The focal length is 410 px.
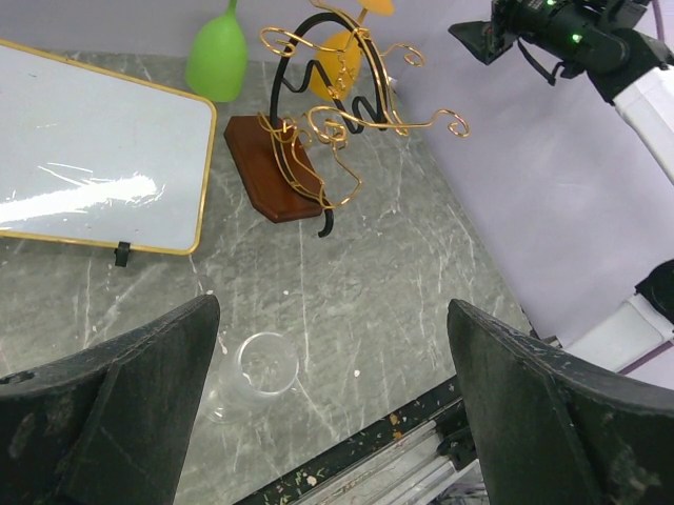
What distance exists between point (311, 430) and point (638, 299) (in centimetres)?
41.7

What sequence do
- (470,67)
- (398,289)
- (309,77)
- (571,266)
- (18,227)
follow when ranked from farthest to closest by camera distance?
1. (470,67)
2. (571,266)
3. (398,289)
4. (309,77)
5. (18,227)

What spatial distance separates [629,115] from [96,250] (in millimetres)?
641

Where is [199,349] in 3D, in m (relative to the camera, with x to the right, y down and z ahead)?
(-0.042, 0.029, 0.127)

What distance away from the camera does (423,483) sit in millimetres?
580

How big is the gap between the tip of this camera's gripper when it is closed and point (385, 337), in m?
0.533

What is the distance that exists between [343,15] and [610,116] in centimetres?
48.6

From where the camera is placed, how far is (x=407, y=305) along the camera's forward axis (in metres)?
0.714

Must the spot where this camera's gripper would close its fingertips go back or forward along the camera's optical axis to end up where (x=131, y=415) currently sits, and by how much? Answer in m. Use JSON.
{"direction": "back", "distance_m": 0.063}

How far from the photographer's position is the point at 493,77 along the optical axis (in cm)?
83.6

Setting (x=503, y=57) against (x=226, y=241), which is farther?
(x=503, y=57)

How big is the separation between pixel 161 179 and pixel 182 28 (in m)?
0.336

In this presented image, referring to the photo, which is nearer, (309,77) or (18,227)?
(18,227)

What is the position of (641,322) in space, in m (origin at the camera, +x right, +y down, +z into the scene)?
(0.331, 0.073, 0.441)

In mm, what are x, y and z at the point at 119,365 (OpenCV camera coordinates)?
(-44, 22, 83)

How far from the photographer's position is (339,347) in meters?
0.619

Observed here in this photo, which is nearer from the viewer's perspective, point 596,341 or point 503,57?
point 596,341

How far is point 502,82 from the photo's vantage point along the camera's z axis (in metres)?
0.823

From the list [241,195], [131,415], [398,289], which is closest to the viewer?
[131,415]

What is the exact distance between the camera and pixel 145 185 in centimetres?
52.2

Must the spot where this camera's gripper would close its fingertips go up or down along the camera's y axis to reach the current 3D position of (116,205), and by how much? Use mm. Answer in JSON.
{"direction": "up", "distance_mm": 80}

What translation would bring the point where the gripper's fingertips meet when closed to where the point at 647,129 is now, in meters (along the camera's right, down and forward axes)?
(0.321, -0.149, 0.272)

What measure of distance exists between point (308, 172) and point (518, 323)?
51.3cm

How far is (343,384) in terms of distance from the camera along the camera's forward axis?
59.6 centimetres

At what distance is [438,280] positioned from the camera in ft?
2.549

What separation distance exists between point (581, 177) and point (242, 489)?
2.431ft

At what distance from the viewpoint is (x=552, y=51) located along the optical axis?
494 millimetres
